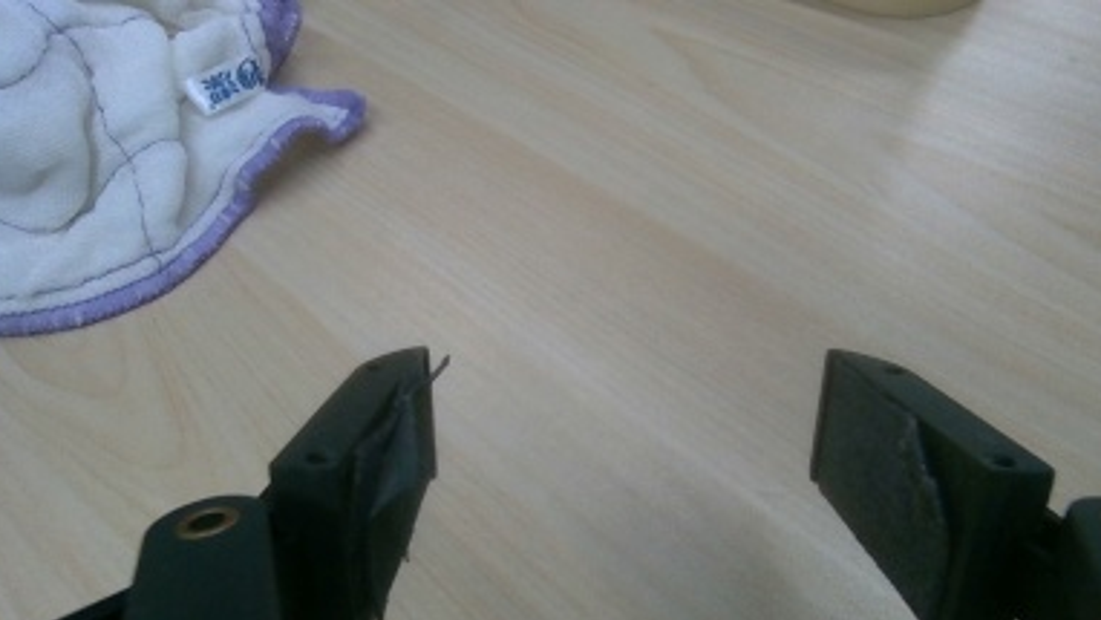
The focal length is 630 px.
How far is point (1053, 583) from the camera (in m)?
0.063
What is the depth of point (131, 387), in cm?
16.0
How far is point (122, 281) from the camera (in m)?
0.175
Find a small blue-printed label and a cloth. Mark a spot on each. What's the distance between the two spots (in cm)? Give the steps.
Small blue-printed label: at (229, 82), depth ≈ 19.4 cm
Cloth: at (125, 119), depth ≈ 18.0 cm
Gap across the image ≈ 2.8 cm
Depth gap = 19.4 − 18.0 = 1.4 cm
Distance = √(gap across the image² + depth gap²) = √(2.8² + 1.4²) = 3.1 cm
